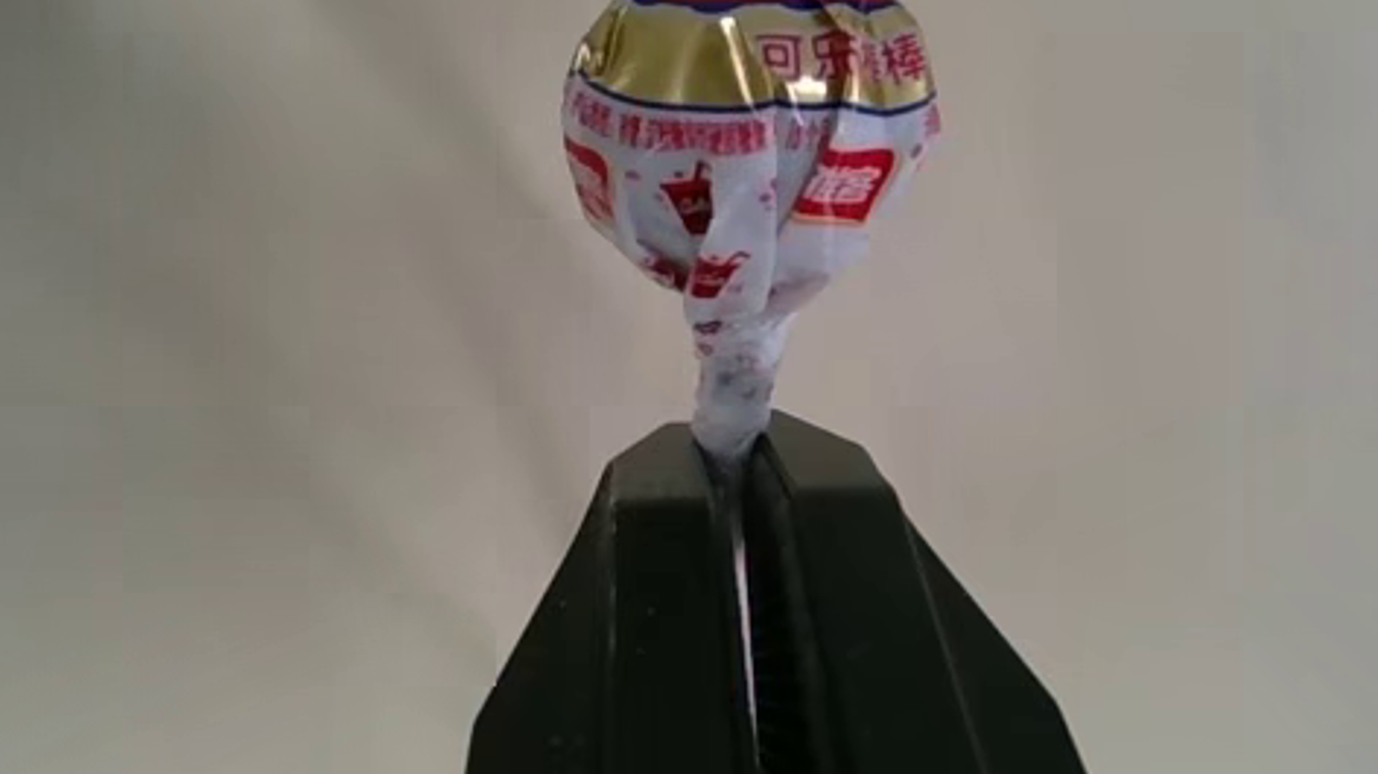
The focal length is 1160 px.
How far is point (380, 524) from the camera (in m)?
0.132
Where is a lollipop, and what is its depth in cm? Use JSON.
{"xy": [751, 94], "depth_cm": 8.1}
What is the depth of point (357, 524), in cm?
13.2
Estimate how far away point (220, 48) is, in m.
0.129
